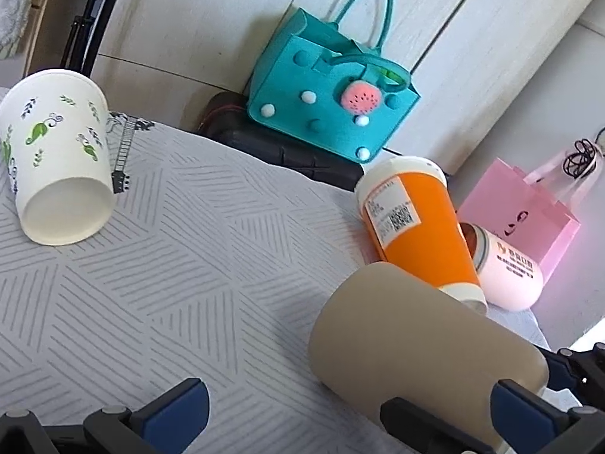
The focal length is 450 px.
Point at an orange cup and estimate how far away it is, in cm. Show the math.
Location: (405, 205)
Opposite edges: (380, 255), (459, 228)
Size in the image = √((459 − 380)² + (255 − 228)²) = 83 px
Physical size ≈ 6.3 cm
Distance = focal length × physical size ÷ size in the image = 450 × 6.3 ÷ 83 = 34.2 cm
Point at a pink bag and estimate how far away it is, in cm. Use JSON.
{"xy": [507, 202], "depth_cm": 101.1}
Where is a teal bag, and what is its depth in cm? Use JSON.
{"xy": [326, 90], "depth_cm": 74.4}
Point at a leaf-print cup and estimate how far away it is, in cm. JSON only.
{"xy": [50, 127], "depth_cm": 17.1}
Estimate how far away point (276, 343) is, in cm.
24.1
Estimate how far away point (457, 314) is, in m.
0.191
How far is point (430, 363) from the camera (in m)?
0.182
